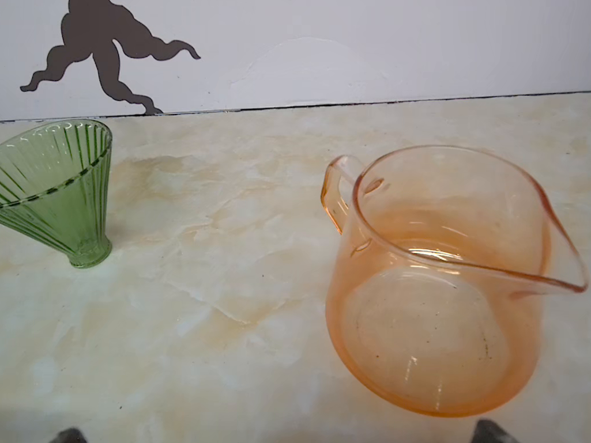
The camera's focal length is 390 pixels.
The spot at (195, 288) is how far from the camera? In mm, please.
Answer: 255 mm
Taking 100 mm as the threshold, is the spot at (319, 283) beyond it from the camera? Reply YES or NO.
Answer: YES
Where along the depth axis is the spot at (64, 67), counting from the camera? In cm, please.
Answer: 48.7 cm
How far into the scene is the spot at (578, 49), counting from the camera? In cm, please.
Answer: 42.5 cm
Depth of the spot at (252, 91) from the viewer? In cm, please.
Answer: 48.0 cm
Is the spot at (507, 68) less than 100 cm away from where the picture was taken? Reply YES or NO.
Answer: YES
